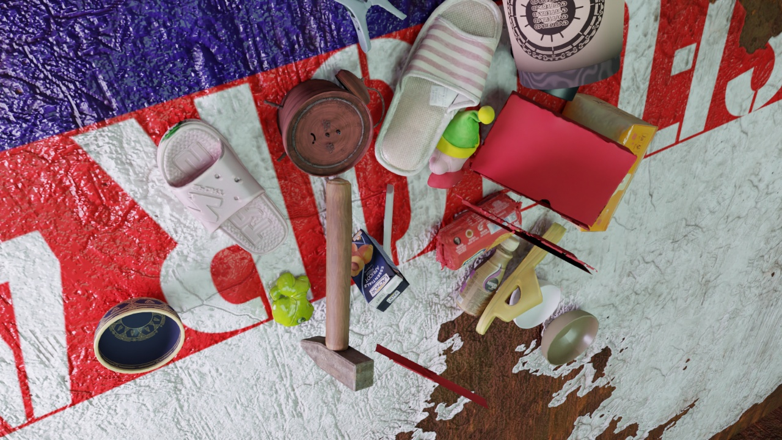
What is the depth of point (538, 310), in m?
1.150
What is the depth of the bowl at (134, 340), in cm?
77.7
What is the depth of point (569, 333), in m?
1.289
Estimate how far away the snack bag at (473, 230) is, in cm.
97.4
